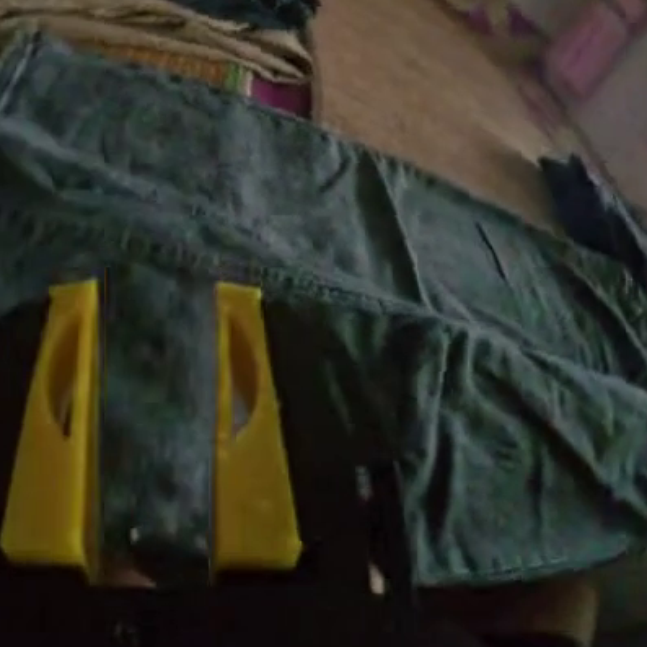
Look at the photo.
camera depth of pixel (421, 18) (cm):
116.6
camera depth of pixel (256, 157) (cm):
39.1
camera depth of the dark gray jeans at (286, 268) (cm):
33.4
